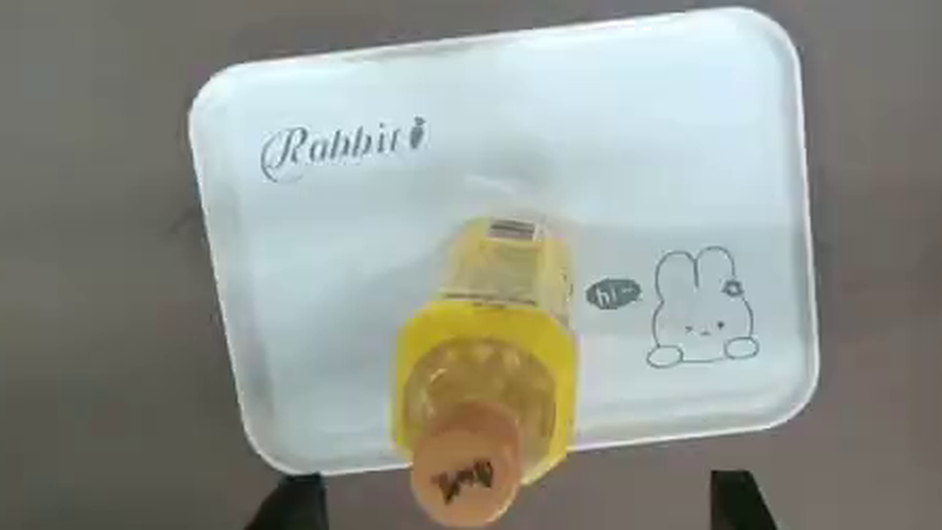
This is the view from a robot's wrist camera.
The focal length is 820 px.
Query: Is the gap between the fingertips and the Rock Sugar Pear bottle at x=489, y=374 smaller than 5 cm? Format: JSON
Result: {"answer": false}
